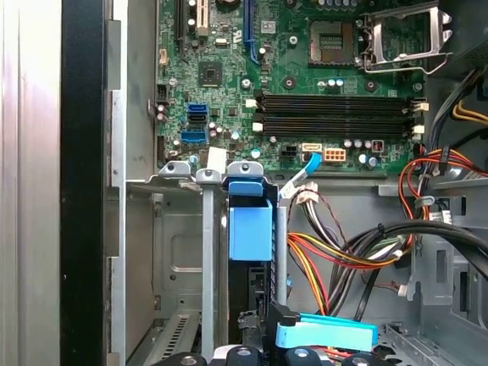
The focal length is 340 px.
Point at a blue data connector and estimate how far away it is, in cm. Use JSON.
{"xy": [323, 333], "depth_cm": 12.5}
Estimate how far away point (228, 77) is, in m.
0.304
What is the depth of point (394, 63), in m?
0.301
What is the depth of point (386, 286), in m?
0.321
